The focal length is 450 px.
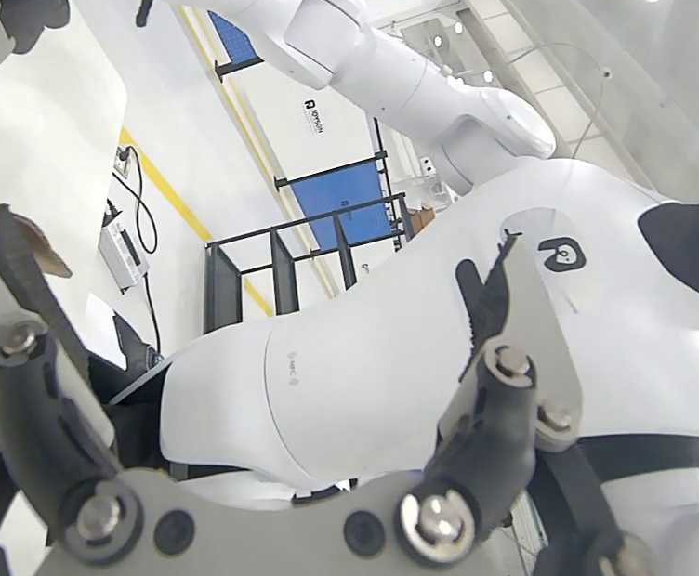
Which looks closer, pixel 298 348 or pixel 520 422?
pixel 520 422

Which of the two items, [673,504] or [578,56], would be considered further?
[578,56]

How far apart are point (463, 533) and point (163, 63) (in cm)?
269.9

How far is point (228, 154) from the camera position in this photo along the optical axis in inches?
118.31

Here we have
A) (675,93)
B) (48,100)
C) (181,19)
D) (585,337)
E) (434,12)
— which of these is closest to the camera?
(585,337)

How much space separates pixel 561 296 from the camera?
37.8 cm

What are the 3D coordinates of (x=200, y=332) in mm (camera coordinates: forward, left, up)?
(2067, 698, -213)

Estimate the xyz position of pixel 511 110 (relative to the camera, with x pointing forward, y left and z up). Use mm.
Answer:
(550, -199, 217)

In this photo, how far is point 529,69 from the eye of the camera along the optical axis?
4.756 metres

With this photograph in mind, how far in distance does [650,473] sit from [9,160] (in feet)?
2.020

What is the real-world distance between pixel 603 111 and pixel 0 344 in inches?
212.58

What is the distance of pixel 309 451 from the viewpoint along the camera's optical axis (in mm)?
533

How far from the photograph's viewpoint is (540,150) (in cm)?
54.9

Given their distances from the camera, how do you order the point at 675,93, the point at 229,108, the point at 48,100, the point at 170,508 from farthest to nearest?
the point at 675,93 > the point at 229,108 > the point at 48,100 > the point at 170,508

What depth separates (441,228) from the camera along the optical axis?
485mm

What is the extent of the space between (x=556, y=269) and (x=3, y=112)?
1.740ft

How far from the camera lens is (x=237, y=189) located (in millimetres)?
3049

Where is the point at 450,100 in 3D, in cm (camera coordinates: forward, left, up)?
(54.3, -12.5, 22.9)

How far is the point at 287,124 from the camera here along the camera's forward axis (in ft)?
11.850

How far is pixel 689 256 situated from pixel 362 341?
29.4 cm

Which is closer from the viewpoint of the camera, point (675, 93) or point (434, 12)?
point (675, 93)

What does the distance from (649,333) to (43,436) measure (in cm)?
41.1

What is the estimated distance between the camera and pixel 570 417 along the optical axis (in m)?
0.086
